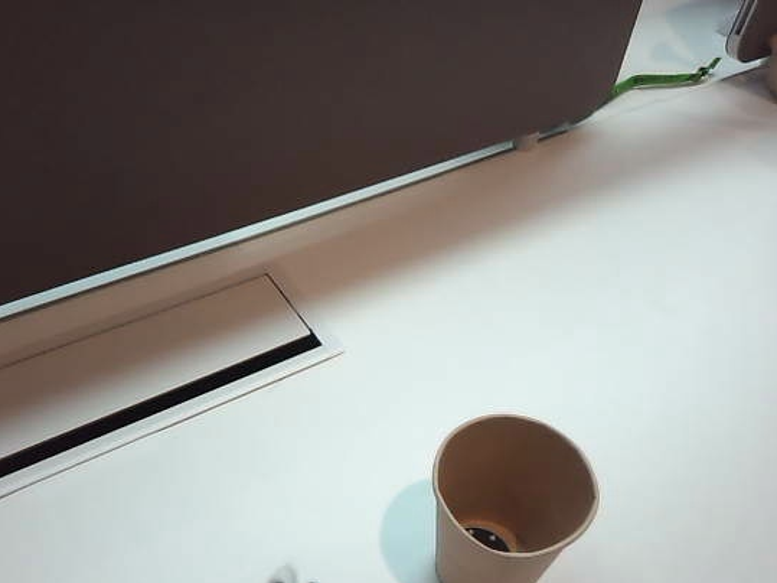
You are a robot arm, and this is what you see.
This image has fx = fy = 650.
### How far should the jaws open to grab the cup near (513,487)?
Looks like 9.4 centimetres.

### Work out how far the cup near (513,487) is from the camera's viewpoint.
The camera is 35.0 centimetres from the cup near (513,487).

